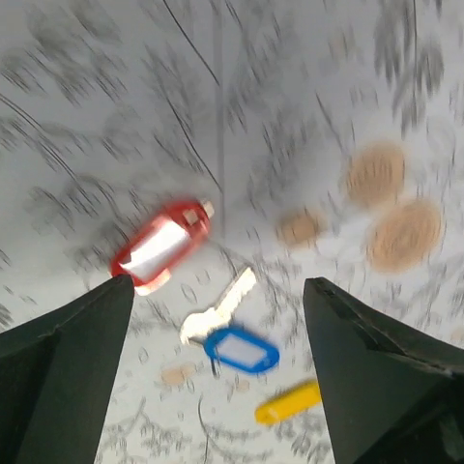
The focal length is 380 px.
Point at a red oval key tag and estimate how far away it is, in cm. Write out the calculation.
Position in the image: (179, 227)
Opposite edges: (145, 224), (182, 260)
Size in pixels = √((182 - 145)² + (260 - 224)²) = 52 px
Physical size ≈ 2.2 cm
Depth = focal length · physical size / size in pixels = 380 · 2.2 / 52 = 16.1 cm
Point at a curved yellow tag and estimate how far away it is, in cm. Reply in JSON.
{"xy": [304, 396], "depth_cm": 22.8}
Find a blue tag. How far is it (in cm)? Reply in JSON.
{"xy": [233, 347], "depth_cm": 19.5}
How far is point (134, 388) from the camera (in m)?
0.20
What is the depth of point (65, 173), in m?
0.14
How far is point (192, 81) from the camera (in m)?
0.13
